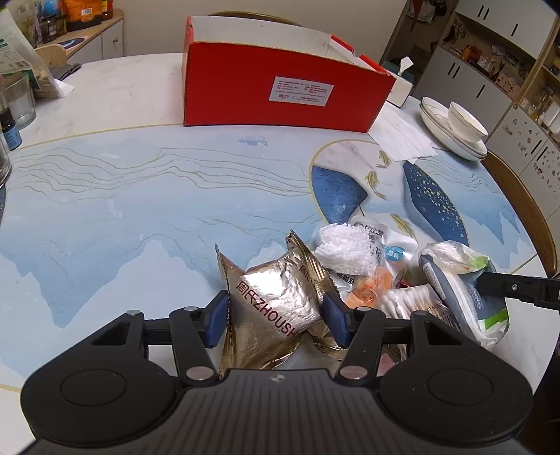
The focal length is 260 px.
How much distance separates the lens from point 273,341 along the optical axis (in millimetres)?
129

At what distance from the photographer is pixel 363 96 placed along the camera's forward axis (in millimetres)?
315

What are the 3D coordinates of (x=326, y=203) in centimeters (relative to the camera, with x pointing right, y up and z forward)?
(5.2, 3.1, 26.6)

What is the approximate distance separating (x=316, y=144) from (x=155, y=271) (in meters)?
0.249

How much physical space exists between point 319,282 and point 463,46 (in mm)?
2987

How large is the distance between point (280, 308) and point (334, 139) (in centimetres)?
28.2

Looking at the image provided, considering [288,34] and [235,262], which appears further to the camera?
[288,34]

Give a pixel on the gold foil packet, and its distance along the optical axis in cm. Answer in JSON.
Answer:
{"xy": [271, 301], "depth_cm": 13.6}

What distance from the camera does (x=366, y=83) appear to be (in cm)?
29.4

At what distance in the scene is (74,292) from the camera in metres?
0.152

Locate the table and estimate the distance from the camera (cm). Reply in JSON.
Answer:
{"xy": [140, 210], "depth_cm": 20.8}

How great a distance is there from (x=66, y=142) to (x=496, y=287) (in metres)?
0.459

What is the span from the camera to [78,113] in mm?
268

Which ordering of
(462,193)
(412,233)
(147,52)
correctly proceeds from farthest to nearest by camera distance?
1. (147,52)
2. (462,193)
3. (412,233)

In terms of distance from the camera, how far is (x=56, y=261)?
0.521 ft

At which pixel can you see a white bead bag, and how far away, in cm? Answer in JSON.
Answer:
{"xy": [344, 248], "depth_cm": 20.4}

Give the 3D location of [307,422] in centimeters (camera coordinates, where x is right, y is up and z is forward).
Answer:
(0.6, -3.9, 4.4)

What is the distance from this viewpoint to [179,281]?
18.3 cm

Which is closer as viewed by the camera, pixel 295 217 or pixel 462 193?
pixel 295 217

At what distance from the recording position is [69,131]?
0.803ft
